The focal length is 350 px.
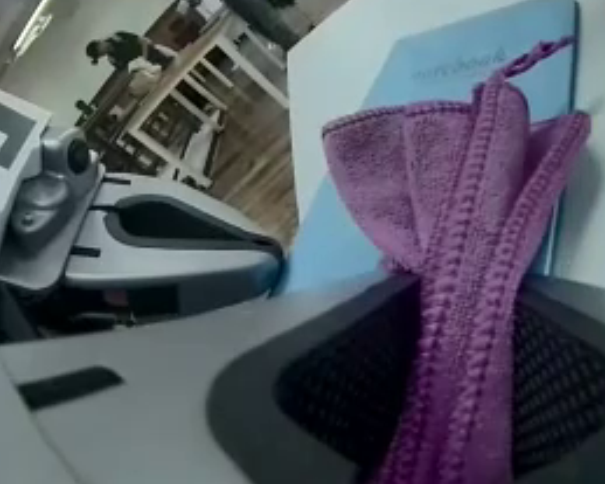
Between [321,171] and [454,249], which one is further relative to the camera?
[321,171]

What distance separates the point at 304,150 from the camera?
0.947 feet

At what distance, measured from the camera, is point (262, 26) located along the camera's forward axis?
2840mm

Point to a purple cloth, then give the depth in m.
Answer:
(461, 244), 0.093 m

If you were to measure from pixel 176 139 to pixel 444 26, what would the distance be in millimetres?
4138

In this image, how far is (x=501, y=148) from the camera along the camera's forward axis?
0.302 ft

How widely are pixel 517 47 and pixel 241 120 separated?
131.51 inches

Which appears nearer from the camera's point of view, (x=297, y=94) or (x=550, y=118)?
(x=550, y=118)

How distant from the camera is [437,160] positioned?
0.10 metres

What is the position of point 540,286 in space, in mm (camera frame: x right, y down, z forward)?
(61, 16, 84)

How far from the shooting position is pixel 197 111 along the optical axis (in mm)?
3559

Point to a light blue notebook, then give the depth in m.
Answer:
(449, 92), 0.172 m

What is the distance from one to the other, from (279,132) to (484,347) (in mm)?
2550

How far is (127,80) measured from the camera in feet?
9.83

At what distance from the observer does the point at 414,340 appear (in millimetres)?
106

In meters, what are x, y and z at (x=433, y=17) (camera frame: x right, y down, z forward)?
(0.099, -0.185, 0.241)

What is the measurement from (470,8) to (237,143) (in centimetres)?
295.7

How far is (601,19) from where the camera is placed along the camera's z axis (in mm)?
114

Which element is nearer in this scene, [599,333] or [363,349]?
[599,333]
